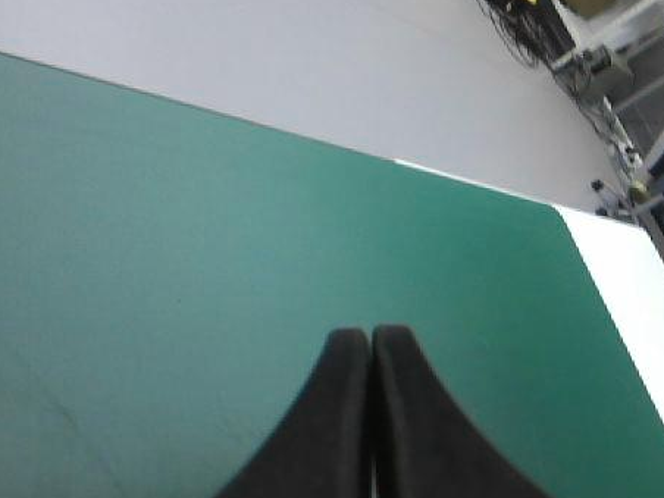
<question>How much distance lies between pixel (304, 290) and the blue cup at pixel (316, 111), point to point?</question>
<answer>The camera can't see the blue cup from here.</answer>
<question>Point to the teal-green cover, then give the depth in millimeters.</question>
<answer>(372, 263), 692 mm</answer>
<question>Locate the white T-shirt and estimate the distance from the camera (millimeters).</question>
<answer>The camera can't see the white T-shirt from here.</answer>
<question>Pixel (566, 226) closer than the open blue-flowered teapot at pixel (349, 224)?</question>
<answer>No open blue-flowered teapot in view, so I can't say.</answer>
